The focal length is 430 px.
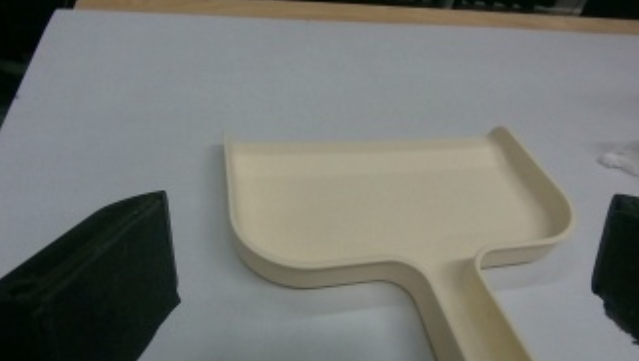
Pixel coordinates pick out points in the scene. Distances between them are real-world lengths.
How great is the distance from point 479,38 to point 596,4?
1.490 m

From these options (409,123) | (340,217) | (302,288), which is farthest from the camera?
(409,123)

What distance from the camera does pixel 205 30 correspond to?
1.163ft

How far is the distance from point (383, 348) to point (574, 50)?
0.404 meters

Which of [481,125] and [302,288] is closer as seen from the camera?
[302,288]

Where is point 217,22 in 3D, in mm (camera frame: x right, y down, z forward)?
(-84, -131, 367)

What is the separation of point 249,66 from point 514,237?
8.49 inches

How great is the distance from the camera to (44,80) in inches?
10.92

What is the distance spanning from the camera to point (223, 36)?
0.351m

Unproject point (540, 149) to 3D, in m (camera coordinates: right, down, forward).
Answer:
(0.149, -0.021, 0.283)

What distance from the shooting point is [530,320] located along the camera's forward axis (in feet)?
0.599

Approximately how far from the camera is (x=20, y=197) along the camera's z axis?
8.12 inches

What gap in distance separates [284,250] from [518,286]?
11.1 cm

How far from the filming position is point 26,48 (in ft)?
4.138

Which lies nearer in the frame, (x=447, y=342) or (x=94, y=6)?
(x=447, y=342)

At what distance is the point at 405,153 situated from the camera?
26.0cm

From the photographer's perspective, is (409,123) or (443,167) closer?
(443,167)

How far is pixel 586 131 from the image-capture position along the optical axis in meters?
0.309

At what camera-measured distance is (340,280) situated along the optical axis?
0.184m

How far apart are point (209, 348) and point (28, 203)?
0.114 metres

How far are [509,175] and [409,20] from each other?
0.288 metres

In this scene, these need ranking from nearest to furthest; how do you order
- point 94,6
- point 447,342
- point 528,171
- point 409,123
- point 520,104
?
1. point 447,342
2. point 528,171
3. point 409,123
4. point 520,104
5. point 94,6

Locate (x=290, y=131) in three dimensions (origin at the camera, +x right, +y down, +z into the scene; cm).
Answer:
(-1.7, -3.0, 26.6)
